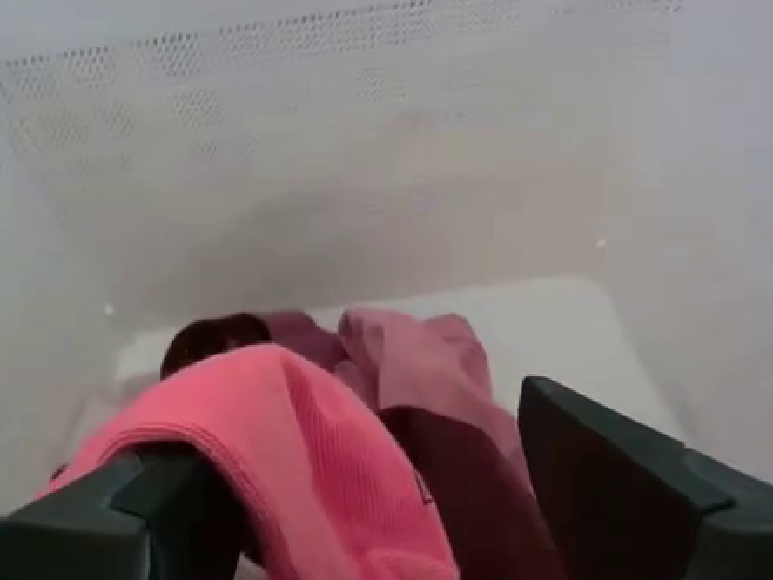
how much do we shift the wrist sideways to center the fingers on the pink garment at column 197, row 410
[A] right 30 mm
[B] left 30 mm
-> [B] left 30 mm
